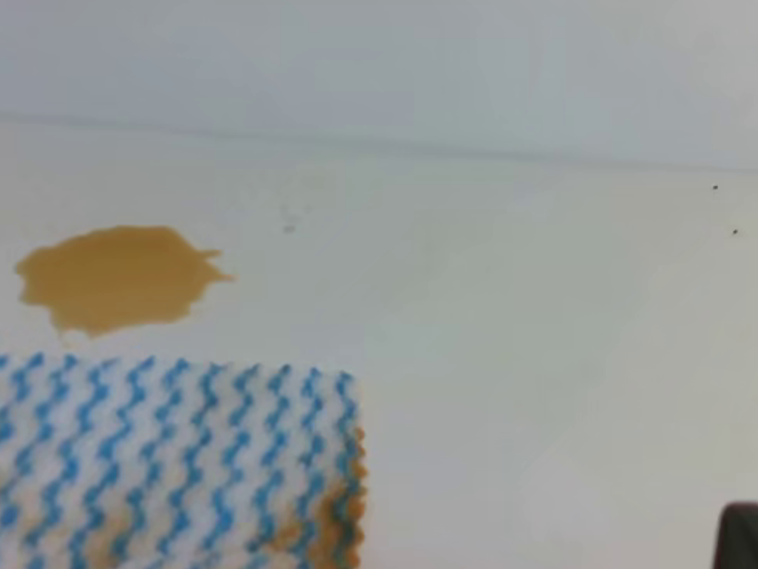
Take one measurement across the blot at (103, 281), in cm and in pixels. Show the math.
Physical span ≈ 8.8 cm
Endpoints: (20, 297), (213, 261)
Span in pixels = sqrt((213 - 20)^2 + (297 - 261)^2) = 196 px
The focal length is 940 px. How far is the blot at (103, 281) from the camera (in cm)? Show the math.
Distance from the camera = focal length * physical span / span in pixels = 940 * 8.8 / 196 = 42.2 cm
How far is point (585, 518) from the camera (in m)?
0.351
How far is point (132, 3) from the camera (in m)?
0.548
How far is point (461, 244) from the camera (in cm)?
50.0
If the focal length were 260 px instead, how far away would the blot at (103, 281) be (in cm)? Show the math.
Distance from the camera = focal length * physical span / span in pixels = 260 * 8.8 / 196 = 11.7 cm
